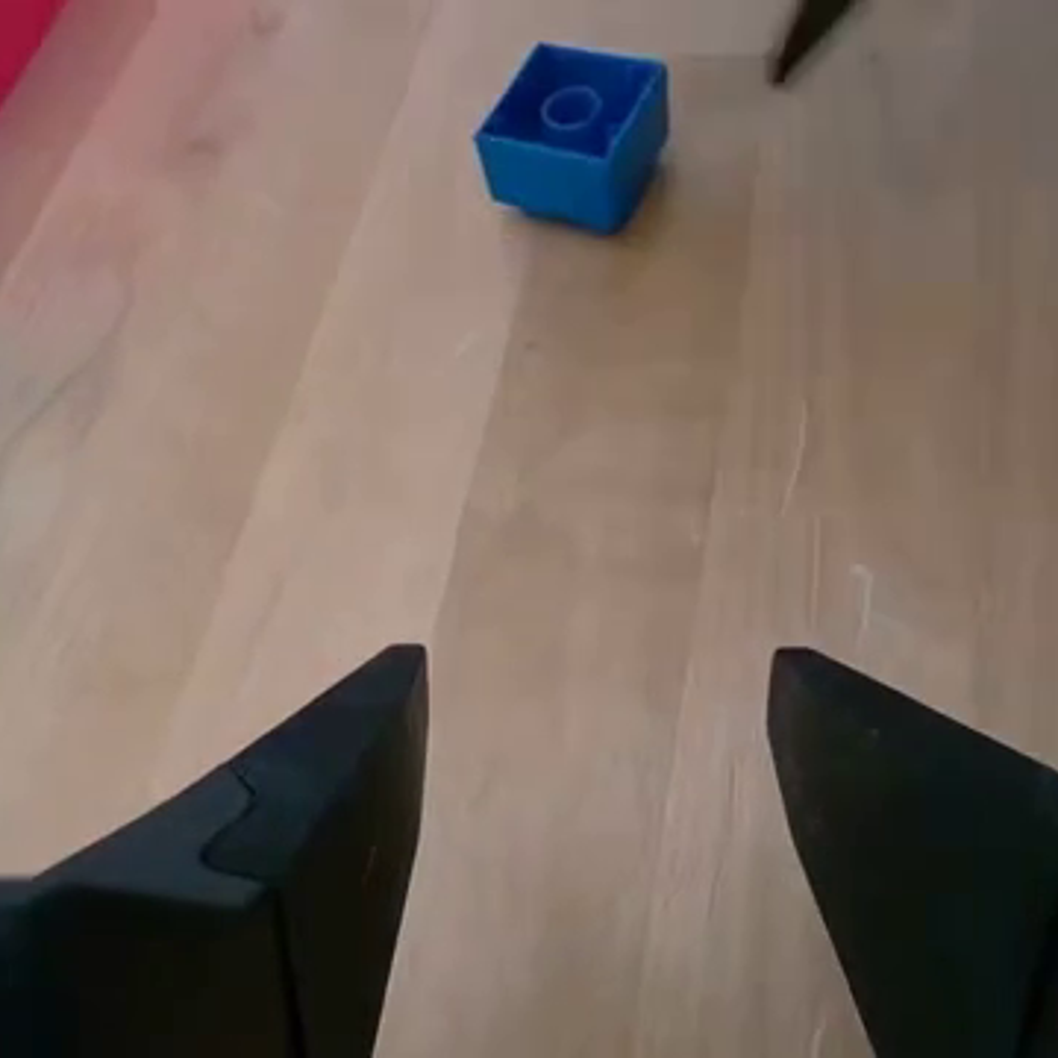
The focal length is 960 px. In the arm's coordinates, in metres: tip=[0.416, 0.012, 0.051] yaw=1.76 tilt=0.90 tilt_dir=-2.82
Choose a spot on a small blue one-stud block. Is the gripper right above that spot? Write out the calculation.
Small blue one-stud block: at (571, 136)
Going straight down, the gripper lands at: (626, 822)
Offset right in the image ≈ -0.002 m
Offset up in the image ≈ 0.139 m
Image right, in the arm's axes = (cos(yaw), sin(yaw)) = (cos(1.76), sin(1.76)) = (-0.188, 0.982)
Image up, in the arm's axes = (-sin(yaw), cos(yaw)) = (-0.982, -0.188)
Move = offset right × image right + offset up × image up = -0.002 × (-0.188, 0.982) + 0.139 × (-0.982, -0.188) = (-0.136, -0.028) m
Target = tip + move = (0.416, 0.012) + (-0.136, -0.028) = (0.280, -0.016) m
Length of the move = √((-0.136)² + (-0.028)²) = 0.139 m
Lined up (within 0.02 m)? 0.139 ≥ 0.02, so no
